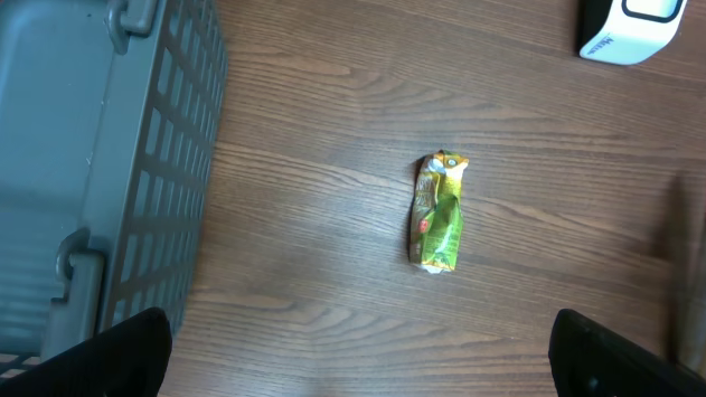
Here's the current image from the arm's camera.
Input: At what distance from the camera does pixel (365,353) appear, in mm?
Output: Somewhere near 416 mm.
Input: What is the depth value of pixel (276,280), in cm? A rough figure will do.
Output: Pixel (276,280) sits about 41 cm away.
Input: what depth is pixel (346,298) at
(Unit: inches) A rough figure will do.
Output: That's 17 in.
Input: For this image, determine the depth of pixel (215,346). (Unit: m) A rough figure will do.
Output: Maybe 0.40 m.
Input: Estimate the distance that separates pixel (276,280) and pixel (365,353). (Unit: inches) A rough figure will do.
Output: It comes to 5 in.
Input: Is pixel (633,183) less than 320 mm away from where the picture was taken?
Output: no
